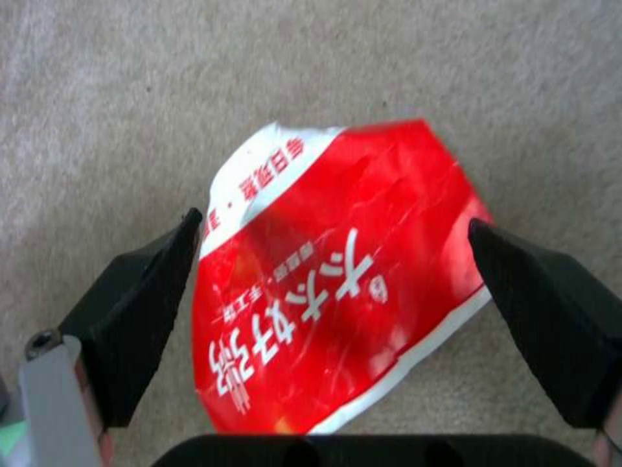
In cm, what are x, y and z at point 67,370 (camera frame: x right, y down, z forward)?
(-5.0, 2.1, 6.3)

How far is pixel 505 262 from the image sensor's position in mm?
101

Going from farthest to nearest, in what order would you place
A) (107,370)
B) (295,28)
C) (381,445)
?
(295,28) → (107,370) → (381,445)

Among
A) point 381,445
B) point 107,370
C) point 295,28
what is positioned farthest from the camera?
point 295,28

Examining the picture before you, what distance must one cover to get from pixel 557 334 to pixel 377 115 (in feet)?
0.434

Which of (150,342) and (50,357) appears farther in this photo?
(150,342)

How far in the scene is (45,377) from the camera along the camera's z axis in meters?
0.062

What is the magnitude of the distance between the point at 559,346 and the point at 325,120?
15.0 cm

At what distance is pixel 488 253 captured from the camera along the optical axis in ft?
0.363

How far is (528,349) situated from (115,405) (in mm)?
112

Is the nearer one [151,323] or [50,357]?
[50,357]

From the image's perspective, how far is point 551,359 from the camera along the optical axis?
83 millimetres

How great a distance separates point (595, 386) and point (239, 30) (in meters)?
0.240

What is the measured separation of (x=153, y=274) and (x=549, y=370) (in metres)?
0.111

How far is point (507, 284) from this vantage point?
0.329ft

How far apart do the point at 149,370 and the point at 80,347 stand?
0.082 feet

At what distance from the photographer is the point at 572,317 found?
0.075m

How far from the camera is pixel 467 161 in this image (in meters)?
0.168

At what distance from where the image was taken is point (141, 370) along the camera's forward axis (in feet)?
0.282

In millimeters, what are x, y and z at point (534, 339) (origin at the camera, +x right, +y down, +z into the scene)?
(63, 23, 89)

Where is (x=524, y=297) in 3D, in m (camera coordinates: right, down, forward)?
(0.062, 0.014, 0.092)

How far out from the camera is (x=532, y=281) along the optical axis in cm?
8.9
